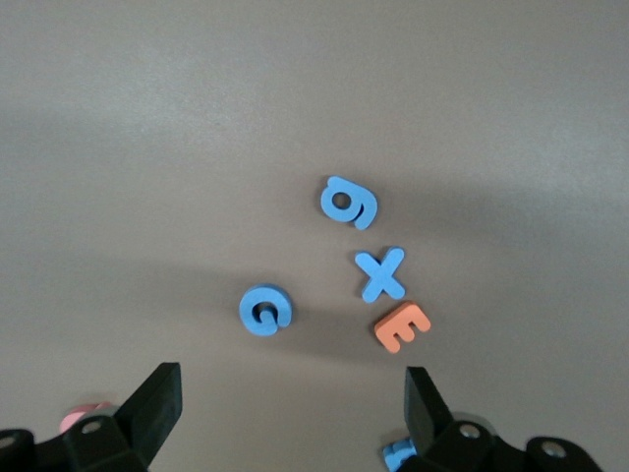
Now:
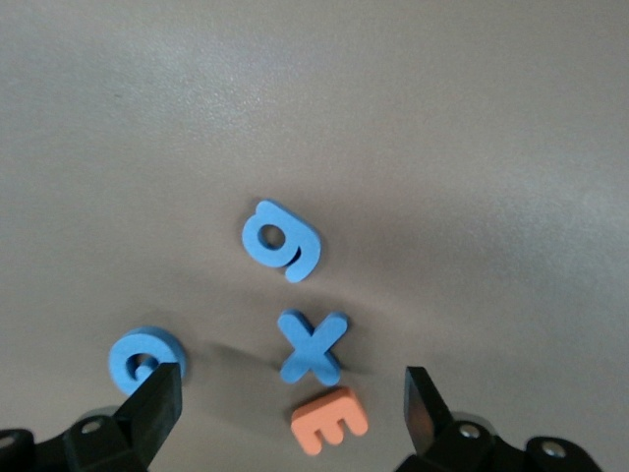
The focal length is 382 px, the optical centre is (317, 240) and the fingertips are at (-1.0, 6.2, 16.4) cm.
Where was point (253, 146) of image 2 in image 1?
[316, 141]
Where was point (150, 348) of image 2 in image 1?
[268, 297]
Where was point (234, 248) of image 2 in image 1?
[316, 213]
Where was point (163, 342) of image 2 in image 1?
[276, 291]
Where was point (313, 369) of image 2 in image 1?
[385, 289]
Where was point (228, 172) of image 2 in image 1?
[302, 162]
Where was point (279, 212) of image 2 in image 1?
[344, 183]
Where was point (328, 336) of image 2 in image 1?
[392, 263]
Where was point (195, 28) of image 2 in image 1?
[263, 67]
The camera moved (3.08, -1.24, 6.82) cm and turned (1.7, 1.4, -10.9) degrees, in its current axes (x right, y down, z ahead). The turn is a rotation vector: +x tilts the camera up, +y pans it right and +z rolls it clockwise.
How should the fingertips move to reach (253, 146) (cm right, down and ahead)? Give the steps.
Same point in image 1: (316, 141)
Lens distortion: small
Without the rotation = (316, 141) rotated by (-1.7, -1.4, 10.9) degrees = (324, 154)
Parallax in x = 324 - 253 = 71 px
Pixels from centre = 324 - 317 = 7 px
Depth = (focal length * move right - pixels from centre * move ahead) / parallax = (382 * 3.08 - 7 * 6.82) / 71 = (1176.56 - 47.74) / 71 = 1128.82 / 71 = 15.9 cm
Right of the camera = (x - centre x) * depth / focal length = (253 - 317) * 15.9 / 382 = -2.7 cm
Down from the camera = (y - centre y) * depth / focal length = (146 - 240) * 15.9 / 382 = -3.9 cm
From the fingertips = (right, down, depth) - fingertips = (-2.7, -3.9, 15.9) - (-1.0, 6.2, 16.4) = (-1.7, -10.1, -0.5) cm
Between the fingers? no
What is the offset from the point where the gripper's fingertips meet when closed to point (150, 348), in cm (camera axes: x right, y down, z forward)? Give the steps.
Same point in image 1: (268, 297)
Lens distortion: small
Without the rotation = (268, 297) rotated by (-1.7, -1.4, 10.9) degrees = (247, 298)
Parallax in x = 247 - 150 = 97 px
Pixels from centre = 247 - 317 = -70 px
Depth = (focal length * move right - pixels from centre * move ahead) / parallax = (382 * 3.08 - (-70) * 6.82) / 97 = (1176.56 - (-477.4)) / 97 = 1653.96 / 97 = 17.1 cm
Right of the camera = (x - centre x) * depth / focal length = (150 - 317) * 17.1 / 382 = -7.5 cm
Down from the camera = (y - centre y) * depth / focal length = (348 - 240) * 17.1 / 382 = 4.8 cm
From the fingertips = (right, down, depth) - fingertips = (-7.5, 4.8, 17.1) - (-1.0, 6.2, 16.4) = (-6.5, -1.4, 0.7) cm
Between the fingers? no
